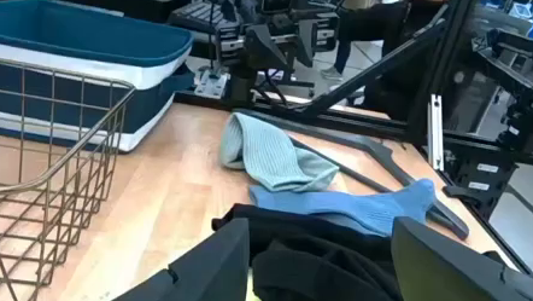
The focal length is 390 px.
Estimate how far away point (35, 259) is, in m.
0.32
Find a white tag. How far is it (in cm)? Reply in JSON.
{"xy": [486, 168], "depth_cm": 81.7}
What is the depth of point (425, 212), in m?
0.49
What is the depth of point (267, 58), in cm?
53.0
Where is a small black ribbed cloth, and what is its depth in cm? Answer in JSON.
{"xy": [322, 266], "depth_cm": 21.5}
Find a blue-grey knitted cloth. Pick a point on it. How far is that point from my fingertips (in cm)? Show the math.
Where the fingertips would meet: at (317, 231), depth ≈ 11.0 cm
Blue-grey knitted cloth: at (285, 168), depth ≈ 51.6 cm
Ahead = object depth − fingertip depth = 51.6 − 11.0 = 40.6 cm
Right of the fingertips ≈ -0.5 cm
Down from the fingertips ≈ -1.1 cm
Total distance = √(ahead² + right² + down²) = √(40.6² + (-0.5)² + (-1.1)²) = 40.6 cm
